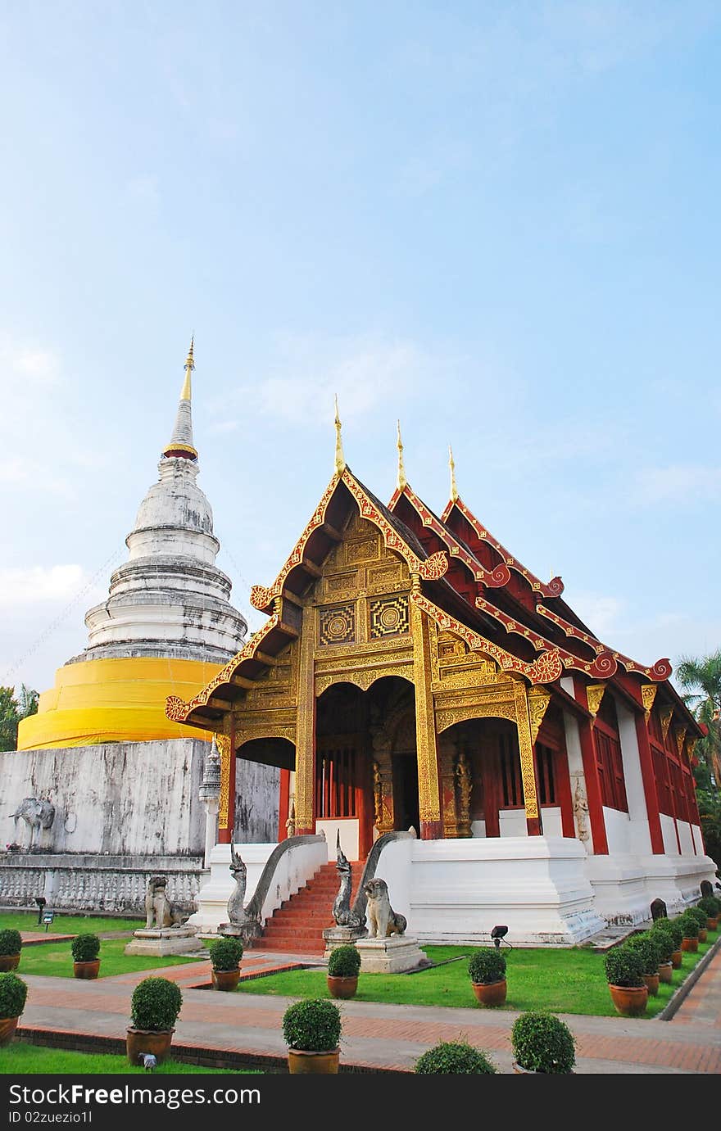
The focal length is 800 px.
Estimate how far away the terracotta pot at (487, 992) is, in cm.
675.4
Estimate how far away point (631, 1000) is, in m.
6.34
